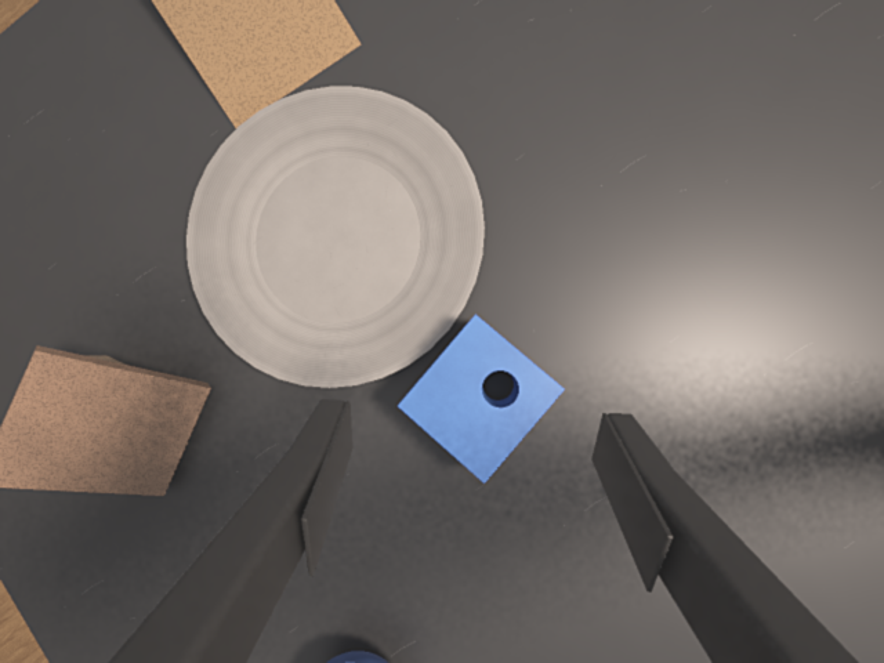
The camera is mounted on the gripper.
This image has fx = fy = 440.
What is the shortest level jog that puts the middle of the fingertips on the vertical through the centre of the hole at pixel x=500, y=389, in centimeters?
Around 1.4 centimeters
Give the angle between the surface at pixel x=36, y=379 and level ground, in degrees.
Around 48 deg
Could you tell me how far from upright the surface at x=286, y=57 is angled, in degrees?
Around 78 deg
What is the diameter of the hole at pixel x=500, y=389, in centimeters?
Around 2.5 centimeters
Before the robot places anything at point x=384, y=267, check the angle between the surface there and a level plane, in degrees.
Around 0 deg
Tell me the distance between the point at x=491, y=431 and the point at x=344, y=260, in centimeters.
Around 18.4 centimeters
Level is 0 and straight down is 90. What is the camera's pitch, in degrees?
Around 83 deg
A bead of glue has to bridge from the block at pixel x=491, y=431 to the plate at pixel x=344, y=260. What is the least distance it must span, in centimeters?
Around 1.1 centimeters
